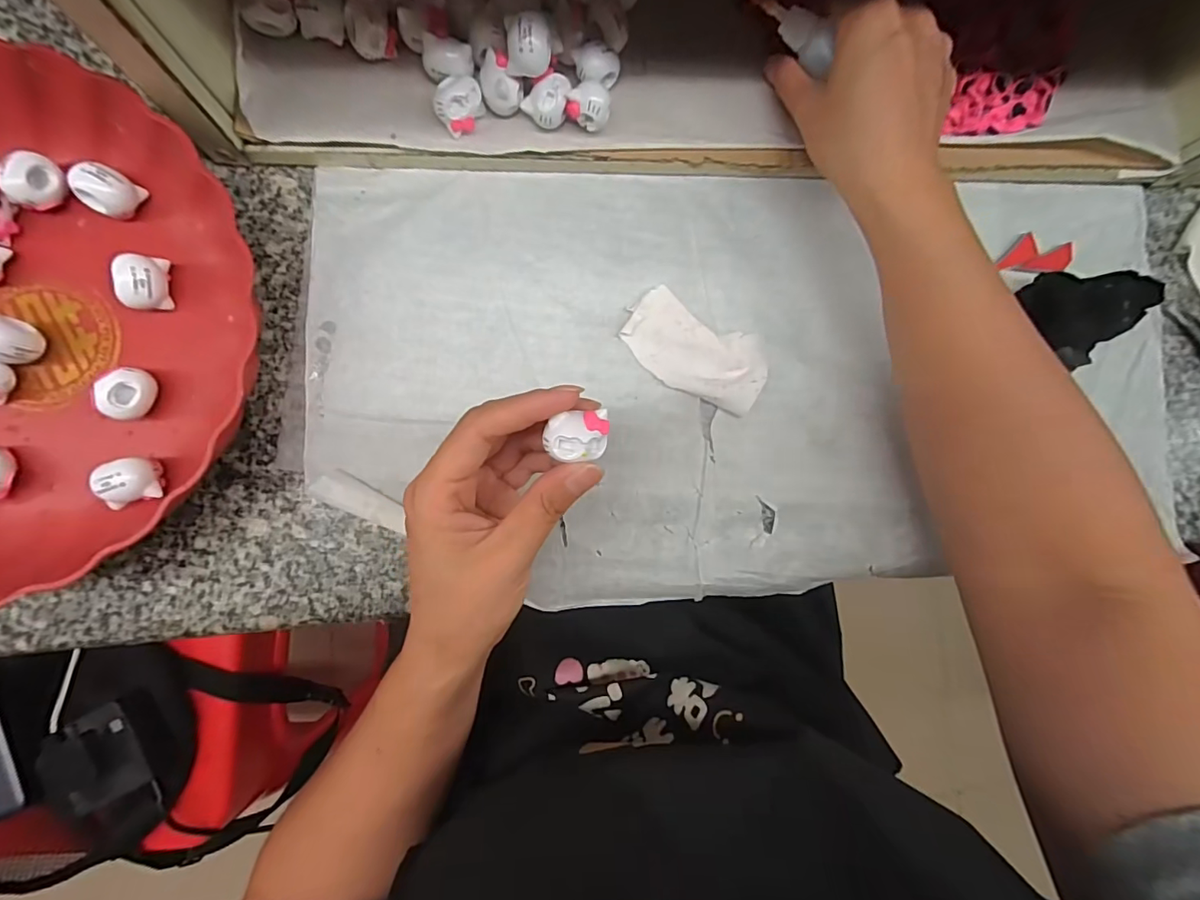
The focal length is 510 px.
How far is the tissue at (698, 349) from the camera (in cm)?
28.5
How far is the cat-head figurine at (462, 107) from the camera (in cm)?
26.2
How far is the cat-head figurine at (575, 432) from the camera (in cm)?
20.1
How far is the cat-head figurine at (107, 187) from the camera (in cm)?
25.2
